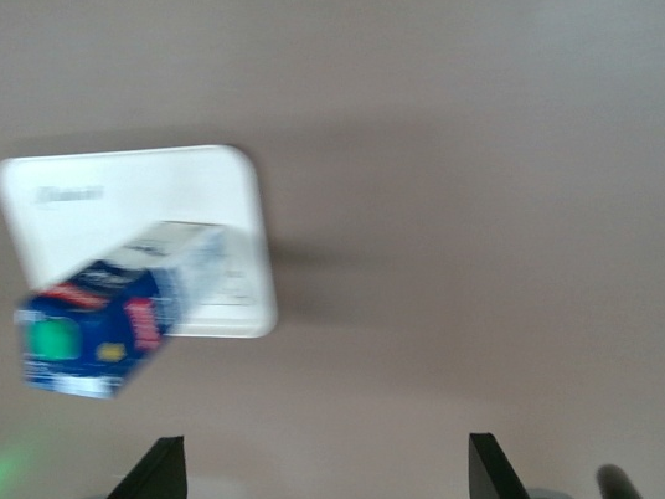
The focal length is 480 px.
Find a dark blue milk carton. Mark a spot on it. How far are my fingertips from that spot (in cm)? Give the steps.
Where the fingertips would meet: pixel (327, 442), depth ≈ 16.4 cm
Dark blue milk carton: pixel (96, 324), depth ≈ 33.6 cm
Ahead = object depth − fingertip depth = 33.6 − 16.4 = 17.2 cm
Right of the fingertips ≈ -17.5 cm
Down from the fingertips ≈ -2.0 cm
Straight-line distance = √(ahead² + right² + down²) = √(17.2² + (-17.5)² + (-2.0)²) = 24.6 cm
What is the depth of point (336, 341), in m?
0.55
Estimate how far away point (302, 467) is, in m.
0.64
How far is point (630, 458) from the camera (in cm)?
53.1
